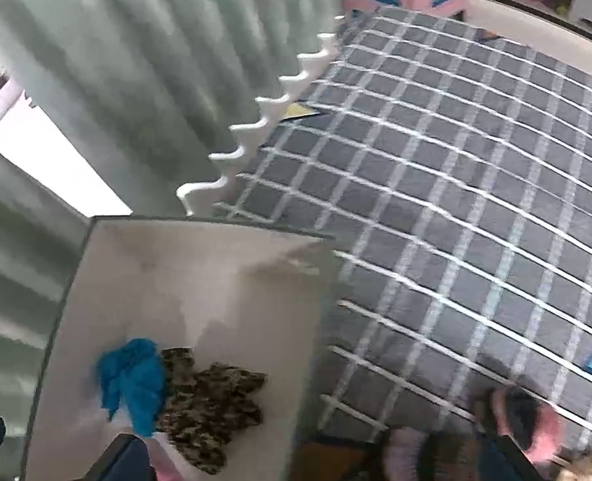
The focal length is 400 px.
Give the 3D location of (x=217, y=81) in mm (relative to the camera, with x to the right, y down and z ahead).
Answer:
(-199, -409, 956)

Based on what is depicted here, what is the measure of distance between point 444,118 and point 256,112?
0.839 metres

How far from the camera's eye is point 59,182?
1353 mm

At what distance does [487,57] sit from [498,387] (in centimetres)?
39.0

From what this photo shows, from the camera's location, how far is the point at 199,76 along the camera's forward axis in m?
0.893

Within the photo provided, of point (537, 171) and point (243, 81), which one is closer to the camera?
point (537, 171)

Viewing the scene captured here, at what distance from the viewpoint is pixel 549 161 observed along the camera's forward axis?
0.352 m

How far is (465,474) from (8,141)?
2188 millimetres

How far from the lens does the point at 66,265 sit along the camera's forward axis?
79.3 cm

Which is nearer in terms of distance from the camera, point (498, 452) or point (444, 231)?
point (498, 452)

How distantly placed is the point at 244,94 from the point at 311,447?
0.985 metres

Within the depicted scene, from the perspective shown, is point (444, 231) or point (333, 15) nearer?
point (444, 231)

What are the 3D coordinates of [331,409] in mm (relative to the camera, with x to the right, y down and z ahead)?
(27, 129, 289)

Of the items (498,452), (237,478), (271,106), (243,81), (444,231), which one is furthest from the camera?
(271,106)

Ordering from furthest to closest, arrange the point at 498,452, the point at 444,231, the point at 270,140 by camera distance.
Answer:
the point at 270,140, the point at 444,231, the point at 498,452

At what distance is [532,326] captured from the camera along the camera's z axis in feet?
0.939

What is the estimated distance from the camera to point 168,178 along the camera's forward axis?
98.8cm

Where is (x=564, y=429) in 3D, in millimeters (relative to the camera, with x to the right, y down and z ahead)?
(216, 141, 242)

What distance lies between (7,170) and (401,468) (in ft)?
2.320

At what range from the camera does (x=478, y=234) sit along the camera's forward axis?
0.331 metres

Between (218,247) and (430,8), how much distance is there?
121.8cm

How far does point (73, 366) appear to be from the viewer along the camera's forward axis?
277 mm

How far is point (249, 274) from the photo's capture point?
34.4cm
